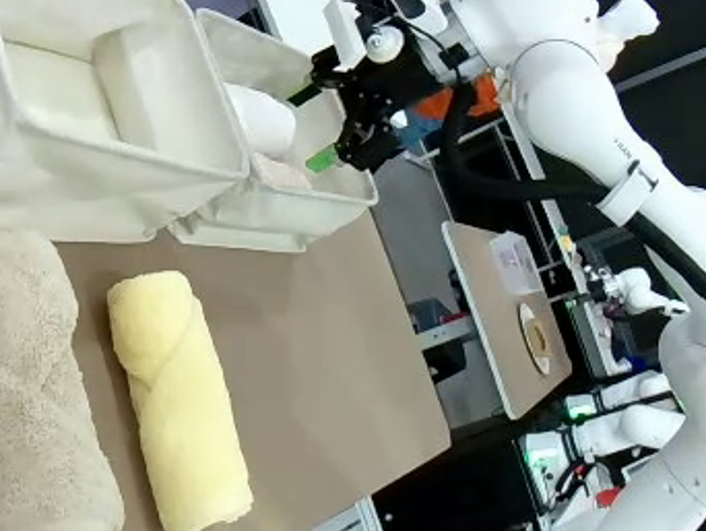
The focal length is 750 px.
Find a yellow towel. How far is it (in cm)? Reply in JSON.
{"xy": [157, 325], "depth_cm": 58.6}
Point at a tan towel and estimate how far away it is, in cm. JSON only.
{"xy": [48, 492], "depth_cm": 42.2}
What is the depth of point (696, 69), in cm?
374.4
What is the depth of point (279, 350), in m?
0.846
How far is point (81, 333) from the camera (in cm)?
59.3
